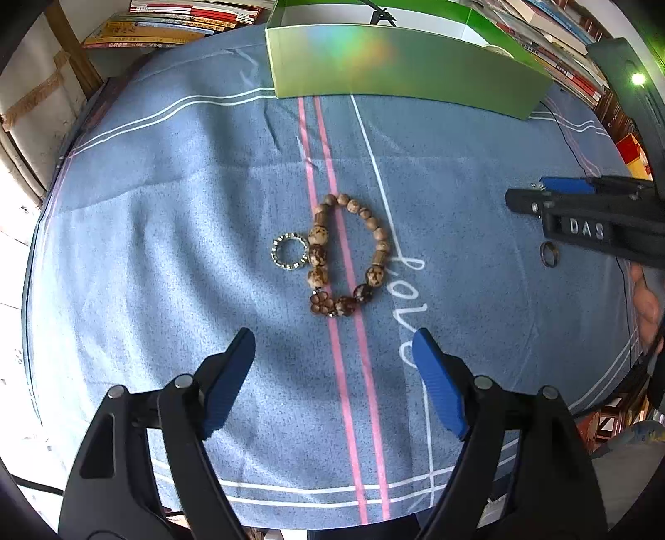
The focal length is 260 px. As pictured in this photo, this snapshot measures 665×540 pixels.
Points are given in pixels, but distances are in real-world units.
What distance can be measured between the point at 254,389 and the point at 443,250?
13.8 cm

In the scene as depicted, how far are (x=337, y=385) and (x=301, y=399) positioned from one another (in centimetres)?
2.1

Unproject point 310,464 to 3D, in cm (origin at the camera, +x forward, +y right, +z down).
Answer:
(11.1, -1.2, 11.2)

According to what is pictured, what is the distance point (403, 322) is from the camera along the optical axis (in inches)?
5.36

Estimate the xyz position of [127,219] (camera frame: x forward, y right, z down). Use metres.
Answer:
(0.153, -0.163, -0.035)

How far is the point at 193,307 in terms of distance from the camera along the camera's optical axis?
135mm

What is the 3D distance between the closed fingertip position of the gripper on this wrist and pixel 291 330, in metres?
0.022

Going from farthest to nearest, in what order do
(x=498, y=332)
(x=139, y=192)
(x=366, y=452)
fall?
1. (x=139, y=192)
2. (x=498, y=332)
3. (x=366, y=452)

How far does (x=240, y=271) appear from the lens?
143 mm

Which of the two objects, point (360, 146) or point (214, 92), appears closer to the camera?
point (360, 146)

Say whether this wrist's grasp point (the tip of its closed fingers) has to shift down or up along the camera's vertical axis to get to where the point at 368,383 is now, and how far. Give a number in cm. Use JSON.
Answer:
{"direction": "down", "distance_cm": 2.9}

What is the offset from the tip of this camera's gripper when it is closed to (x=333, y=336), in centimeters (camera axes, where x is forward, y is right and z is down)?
(0.3, 0.1, 0.4)

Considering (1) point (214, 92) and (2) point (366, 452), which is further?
(1) point (214, 92)

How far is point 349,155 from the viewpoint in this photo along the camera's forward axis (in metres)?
0.169

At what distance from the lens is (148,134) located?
0.593 feet

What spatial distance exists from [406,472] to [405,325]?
9.3 centimetres

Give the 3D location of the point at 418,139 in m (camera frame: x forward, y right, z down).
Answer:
(0.176, 0.068, -0.098)

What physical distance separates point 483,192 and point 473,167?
2.4 cm

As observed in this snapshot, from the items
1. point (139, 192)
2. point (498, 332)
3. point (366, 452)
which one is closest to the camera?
point (366, 452)

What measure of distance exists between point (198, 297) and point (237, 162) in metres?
0.098

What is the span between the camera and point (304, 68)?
0.157 meters

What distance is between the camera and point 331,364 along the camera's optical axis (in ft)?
0.422

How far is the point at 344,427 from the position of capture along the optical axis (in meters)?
0.118

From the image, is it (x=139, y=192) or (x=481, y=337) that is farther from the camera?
(x=139, y=192)

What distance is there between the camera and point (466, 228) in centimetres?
15.4

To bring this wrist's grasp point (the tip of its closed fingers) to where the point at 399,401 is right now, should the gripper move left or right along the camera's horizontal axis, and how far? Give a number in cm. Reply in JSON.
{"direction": "right", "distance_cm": 3.7}
